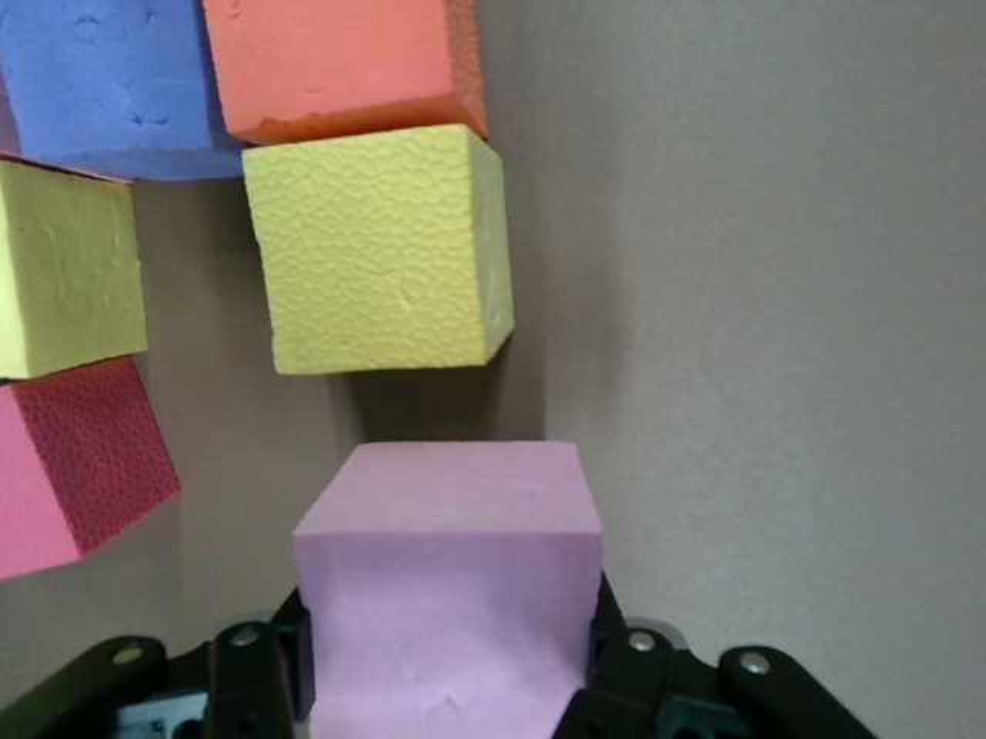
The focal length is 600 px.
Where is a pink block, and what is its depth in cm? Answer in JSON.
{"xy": [450, 558], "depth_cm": 12.0}
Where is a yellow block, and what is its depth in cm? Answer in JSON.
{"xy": [381, 227], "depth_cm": 15.1}
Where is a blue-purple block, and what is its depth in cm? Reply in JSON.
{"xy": [111, 77], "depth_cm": 15.7}
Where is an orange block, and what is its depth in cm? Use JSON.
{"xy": [310, 70], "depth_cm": 14.8}
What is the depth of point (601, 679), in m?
0.100
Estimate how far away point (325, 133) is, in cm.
15.7
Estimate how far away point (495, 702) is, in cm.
12.7
